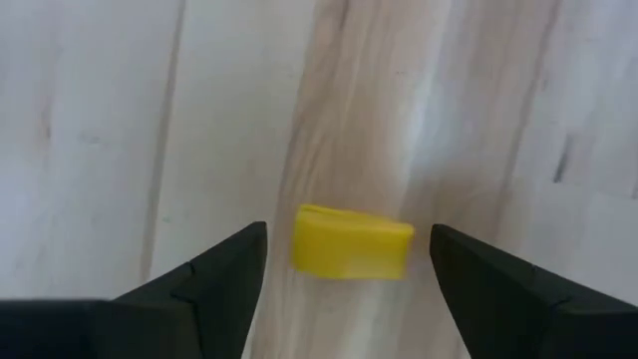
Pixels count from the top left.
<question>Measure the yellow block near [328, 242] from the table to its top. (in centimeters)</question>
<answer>2.2 cm</answer>
